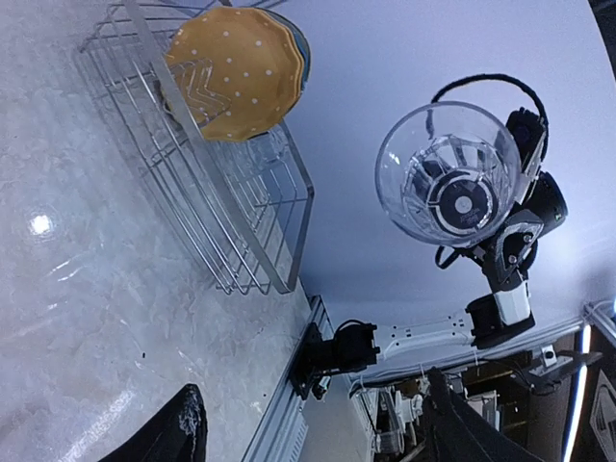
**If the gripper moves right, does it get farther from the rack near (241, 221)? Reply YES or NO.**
YES.

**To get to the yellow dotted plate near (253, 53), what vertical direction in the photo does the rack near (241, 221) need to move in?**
Up.

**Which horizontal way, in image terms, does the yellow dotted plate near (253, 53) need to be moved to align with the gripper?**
Right.

